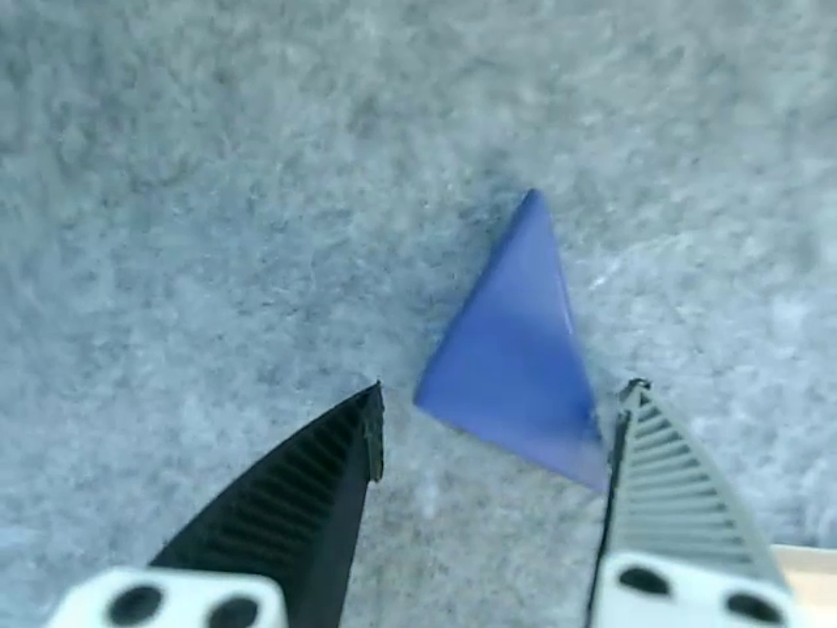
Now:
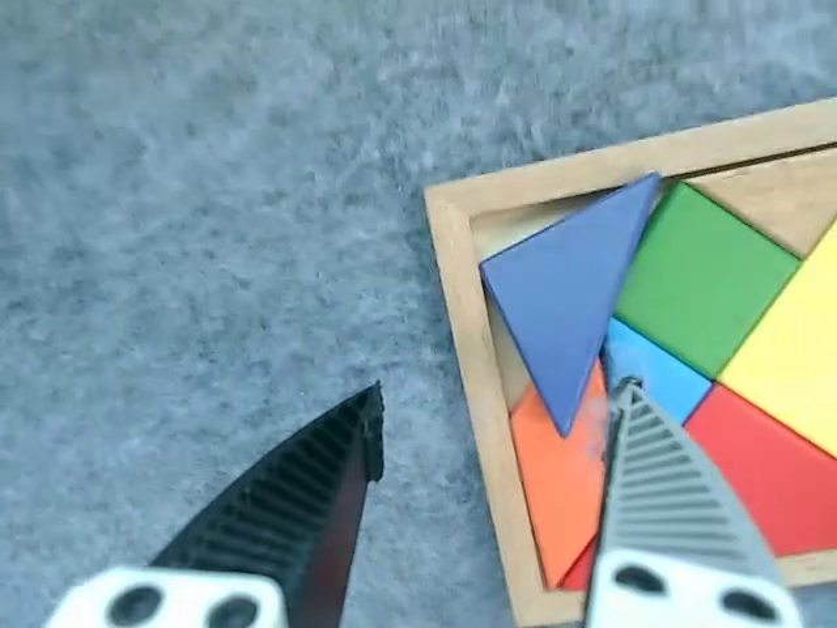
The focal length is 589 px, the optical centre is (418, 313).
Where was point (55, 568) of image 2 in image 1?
out of view
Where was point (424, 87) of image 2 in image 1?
[729, 439]
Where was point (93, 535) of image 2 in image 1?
out of view
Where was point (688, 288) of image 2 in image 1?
out of view
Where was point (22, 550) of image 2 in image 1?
out of view
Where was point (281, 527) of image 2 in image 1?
on the gripper
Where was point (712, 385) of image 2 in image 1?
out of view
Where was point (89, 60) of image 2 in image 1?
[342, 288]
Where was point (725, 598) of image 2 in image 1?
on the gripper
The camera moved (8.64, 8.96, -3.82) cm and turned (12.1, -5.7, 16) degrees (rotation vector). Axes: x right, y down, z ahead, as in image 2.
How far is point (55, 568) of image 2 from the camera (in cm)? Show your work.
In image 1: out of view, so can't triangulate
Depth ≈ 17.3 cm
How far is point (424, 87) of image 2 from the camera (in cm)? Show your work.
In image 1: (729, 439)
Lens distortion: small
Without the rotation = (729, 439) rotated by (-12.1, 5.7, -16) degrees = (873, 475)
Parallax in x = 873 - 424 = 449 px
Pixels from centre = 873 - 418 = 455 px
Depth = (focal length * move right - pixels from centre * move ahead) / parallax = (589 * 8.64 - 455 * (-3.82)) / 449 = (5088.96 - (-1738.1)) / 449 = 6827.06 / 449 = 15.2 cm
